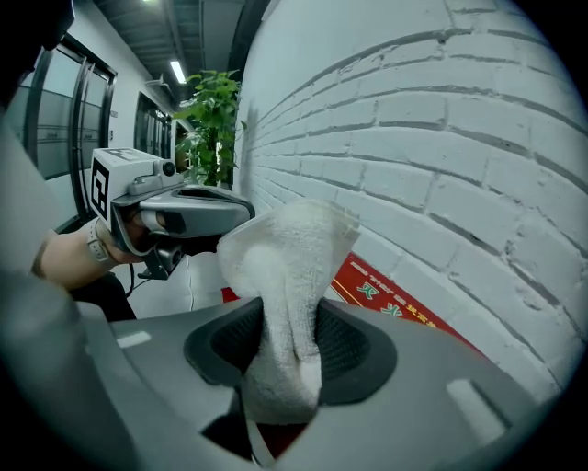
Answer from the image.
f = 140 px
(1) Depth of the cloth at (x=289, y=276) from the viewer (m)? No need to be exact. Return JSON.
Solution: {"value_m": 0.08}
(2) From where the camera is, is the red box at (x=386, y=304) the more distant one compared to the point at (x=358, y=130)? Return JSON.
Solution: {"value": false}
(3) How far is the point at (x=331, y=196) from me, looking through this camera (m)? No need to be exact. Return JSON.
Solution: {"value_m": 0.31}
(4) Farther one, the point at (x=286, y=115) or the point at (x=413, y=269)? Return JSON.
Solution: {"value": "point at (x=286, y=115)"}
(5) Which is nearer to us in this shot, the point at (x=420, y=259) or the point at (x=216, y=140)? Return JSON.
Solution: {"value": "point at (x=420, y=259)"}
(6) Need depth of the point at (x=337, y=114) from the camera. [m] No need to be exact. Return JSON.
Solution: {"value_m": 0.25}
